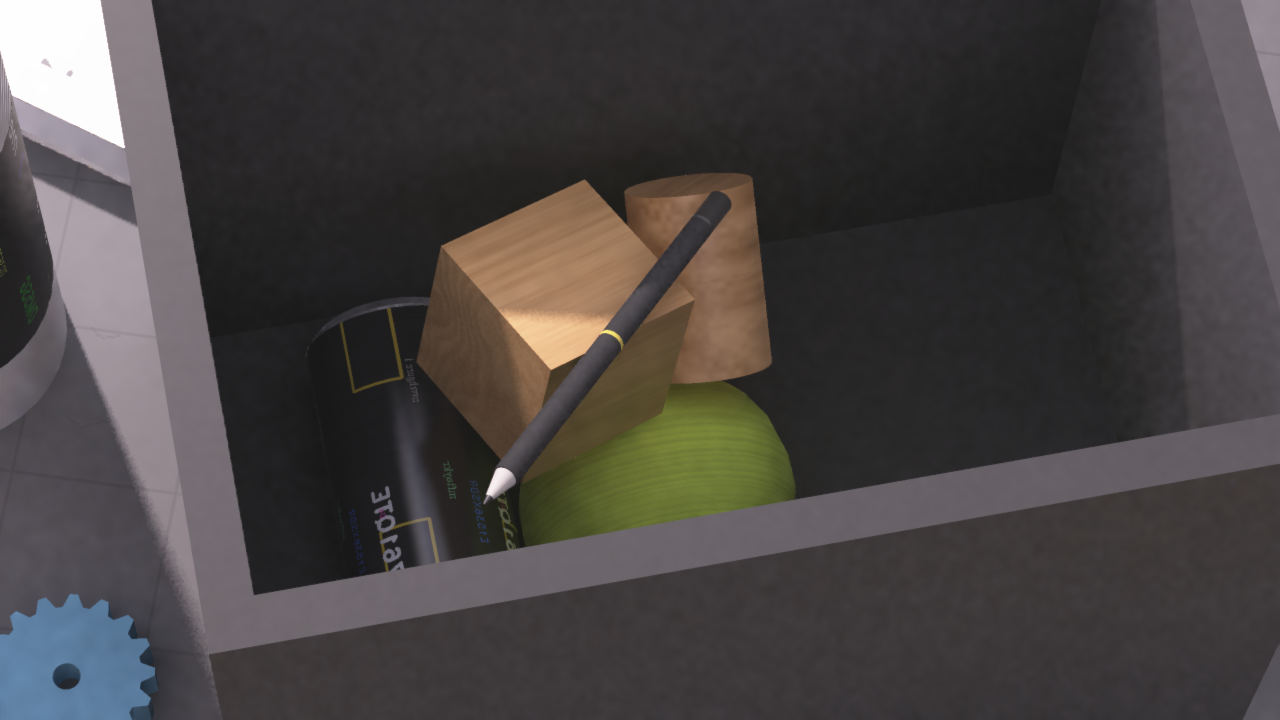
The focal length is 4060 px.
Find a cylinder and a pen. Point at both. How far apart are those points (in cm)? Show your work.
Cylinder: pixel (711, 273), depth ≈ 117.2 cm
Pen: pixel (607, 345), depth ≈ 111.6 cm
Gap across the image ≈ 3.6 cm
Depth gap = 117.2 − 111.6 = 5.6 cm
Distance = √(gap across the image² + depth gap²) = √(3.6² + 5.6²) = 6.7 cm
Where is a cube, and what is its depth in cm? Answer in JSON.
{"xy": [544, 322], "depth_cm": 113.1}
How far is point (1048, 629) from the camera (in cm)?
111.7
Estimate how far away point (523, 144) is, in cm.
120.3
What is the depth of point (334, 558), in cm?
125.1
